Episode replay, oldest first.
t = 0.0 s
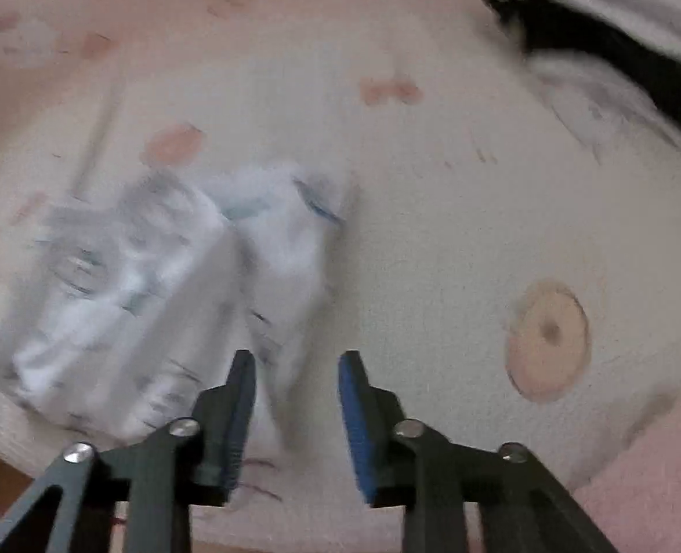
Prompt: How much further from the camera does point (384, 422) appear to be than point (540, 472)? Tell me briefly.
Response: About 21 millimeters further away.

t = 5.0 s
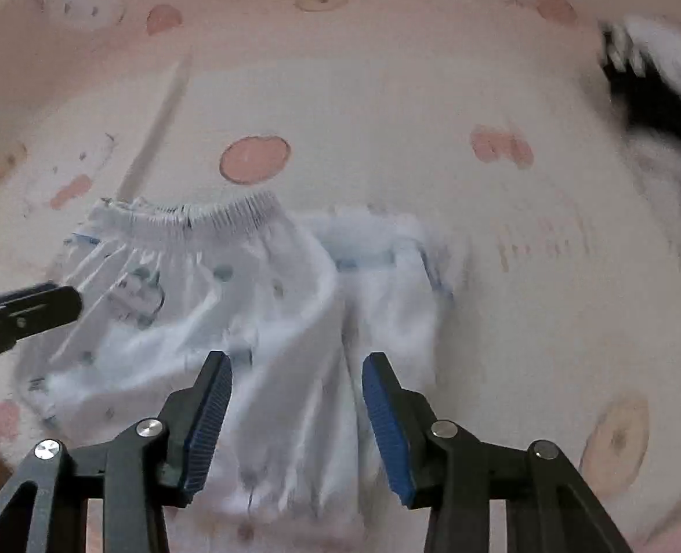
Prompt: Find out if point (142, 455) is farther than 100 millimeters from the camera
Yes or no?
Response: No

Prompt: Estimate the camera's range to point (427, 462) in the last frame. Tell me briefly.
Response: Point (427, 462) in the last frame sits about 73 millimeters away.

